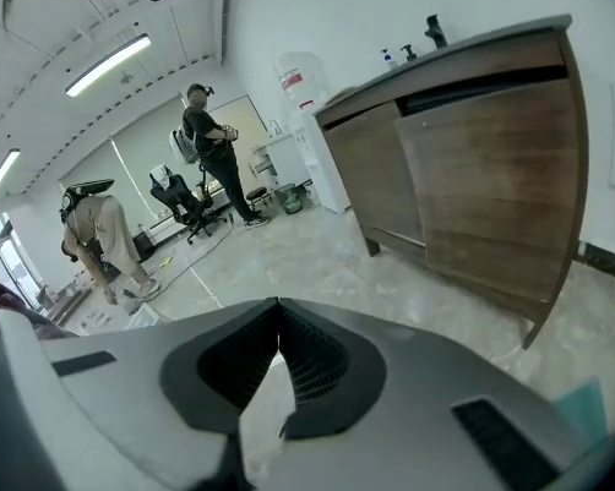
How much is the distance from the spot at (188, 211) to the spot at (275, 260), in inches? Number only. 69.2
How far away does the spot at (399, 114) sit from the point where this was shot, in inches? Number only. 15.1
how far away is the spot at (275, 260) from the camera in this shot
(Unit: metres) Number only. 1.339
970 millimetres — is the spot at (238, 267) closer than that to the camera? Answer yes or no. No.
